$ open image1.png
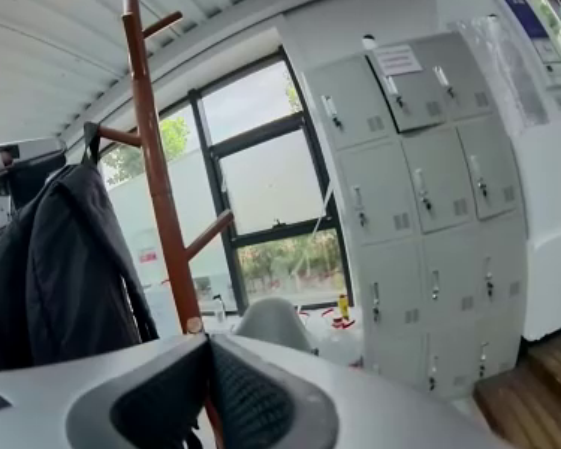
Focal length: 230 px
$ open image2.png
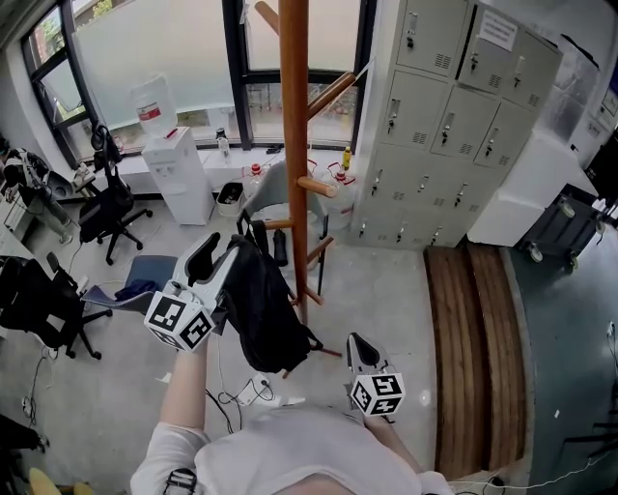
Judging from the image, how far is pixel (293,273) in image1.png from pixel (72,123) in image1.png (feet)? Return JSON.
{"estimate_ft": 10.0}
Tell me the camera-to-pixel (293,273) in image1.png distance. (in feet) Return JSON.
{"estimate_ft": 6.5}
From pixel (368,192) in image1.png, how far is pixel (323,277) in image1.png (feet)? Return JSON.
{"estimate_ft": 3.5}
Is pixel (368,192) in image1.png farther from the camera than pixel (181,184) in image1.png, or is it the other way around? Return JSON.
{"estimate": "pixel (181,184) in image1.png"}
